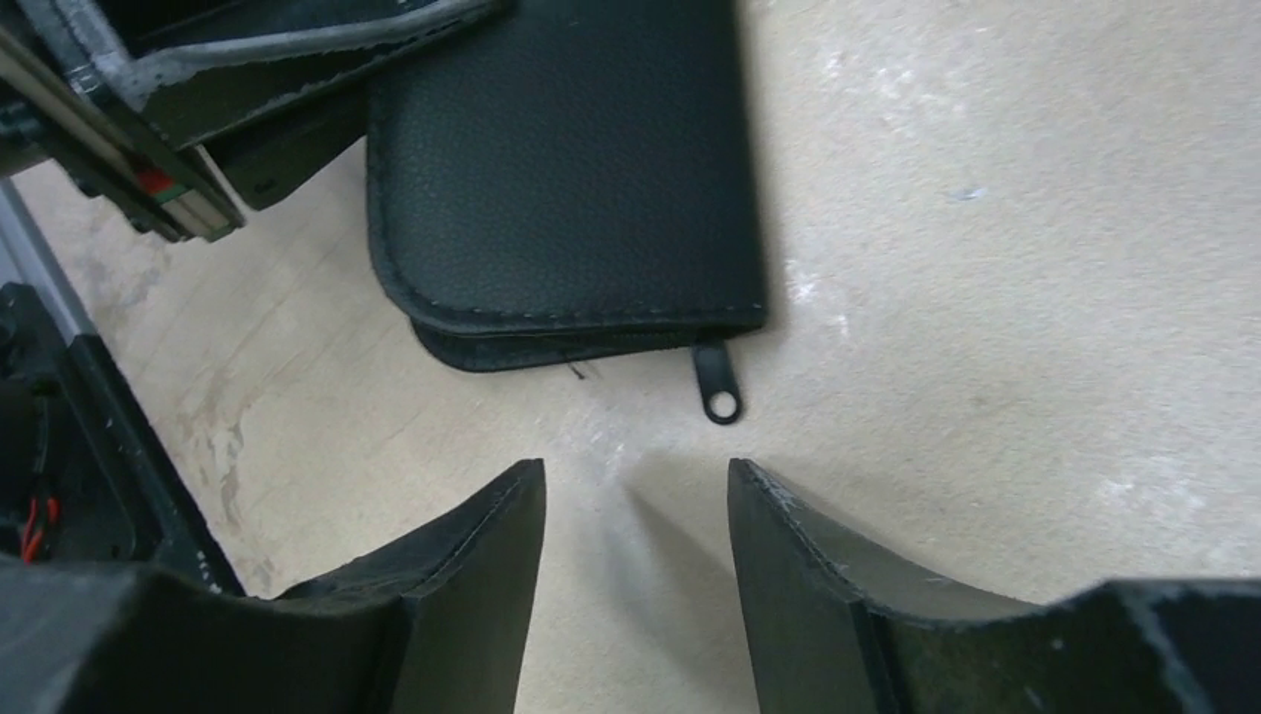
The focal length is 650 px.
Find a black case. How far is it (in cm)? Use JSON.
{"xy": [567, 237], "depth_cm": 15.1}
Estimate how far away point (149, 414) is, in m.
0.281
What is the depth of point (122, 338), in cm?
30.0
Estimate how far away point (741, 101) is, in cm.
16.0
